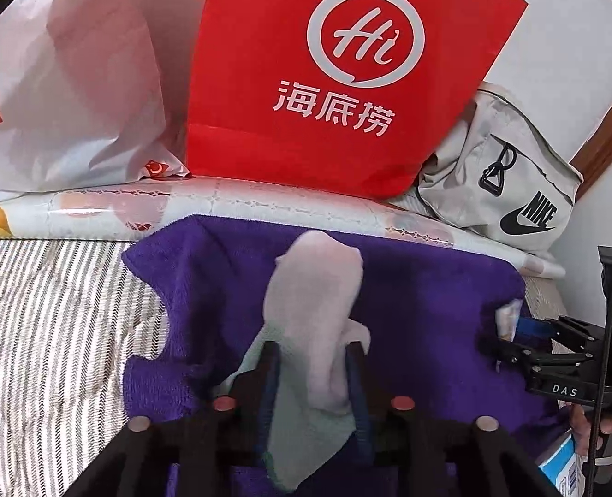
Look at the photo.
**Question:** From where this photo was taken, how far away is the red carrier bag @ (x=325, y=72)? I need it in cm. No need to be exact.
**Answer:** About 18cm.

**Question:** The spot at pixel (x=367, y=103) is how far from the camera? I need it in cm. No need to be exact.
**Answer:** It's roughly 20cm from the lens.

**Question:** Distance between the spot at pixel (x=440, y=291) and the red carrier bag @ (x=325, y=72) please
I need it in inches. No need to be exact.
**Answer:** About 8in apart.

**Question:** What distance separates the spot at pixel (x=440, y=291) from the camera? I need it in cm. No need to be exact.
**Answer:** I'd estimate 24cm.

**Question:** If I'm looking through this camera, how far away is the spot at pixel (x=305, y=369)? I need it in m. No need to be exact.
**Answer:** Roughly 0.12m from the viewpoint.

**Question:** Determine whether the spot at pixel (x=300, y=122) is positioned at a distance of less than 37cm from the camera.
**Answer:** Yes

